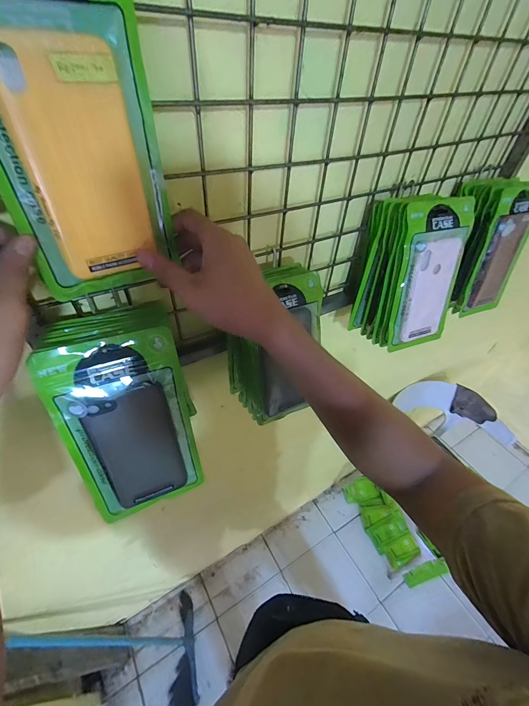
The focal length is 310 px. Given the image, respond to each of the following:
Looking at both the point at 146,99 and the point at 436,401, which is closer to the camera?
the point at 146,99

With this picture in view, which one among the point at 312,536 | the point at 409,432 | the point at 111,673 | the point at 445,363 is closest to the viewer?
the point at 409,432

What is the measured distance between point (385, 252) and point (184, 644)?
140.6 centimetres

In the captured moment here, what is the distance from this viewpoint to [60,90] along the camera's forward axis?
191 mm

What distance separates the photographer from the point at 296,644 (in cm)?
37.9

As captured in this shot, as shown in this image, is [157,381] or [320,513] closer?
[157,381]

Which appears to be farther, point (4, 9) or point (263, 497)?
point (263, 497)

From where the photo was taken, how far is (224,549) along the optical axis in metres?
1.168

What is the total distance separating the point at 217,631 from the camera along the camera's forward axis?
1.153 metres

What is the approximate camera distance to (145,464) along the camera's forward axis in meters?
0.330

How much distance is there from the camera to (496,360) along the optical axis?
62.06 inches

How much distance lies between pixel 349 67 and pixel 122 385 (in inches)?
15.93

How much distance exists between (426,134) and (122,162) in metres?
0.404

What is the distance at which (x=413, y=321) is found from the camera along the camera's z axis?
0.455 m

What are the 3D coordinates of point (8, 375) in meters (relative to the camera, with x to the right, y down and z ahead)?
(-0.165, 0.014, 0.198)

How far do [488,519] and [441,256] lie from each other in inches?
12.44

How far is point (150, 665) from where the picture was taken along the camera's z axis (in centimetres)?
106.3

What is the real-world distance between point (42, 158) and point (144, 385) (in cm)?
18.3

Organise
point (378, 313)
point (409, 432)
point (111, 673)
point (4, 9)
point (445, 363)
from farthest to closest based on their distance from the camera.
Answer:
point (445, 363) → point (111, 673) → point (378, 313) → point (409, 432) → point (4, 9)

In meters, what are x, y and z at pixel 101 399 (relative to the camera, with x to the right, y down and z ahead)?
(-0.144, 0.041, 0.271)

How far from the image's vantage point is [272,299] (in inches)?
10.48

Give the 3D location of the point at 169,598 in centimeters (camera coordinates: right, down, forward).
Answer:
(-38.6, 99.5, 124.4)

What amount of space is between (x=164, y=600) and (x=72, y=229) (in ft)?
4.915
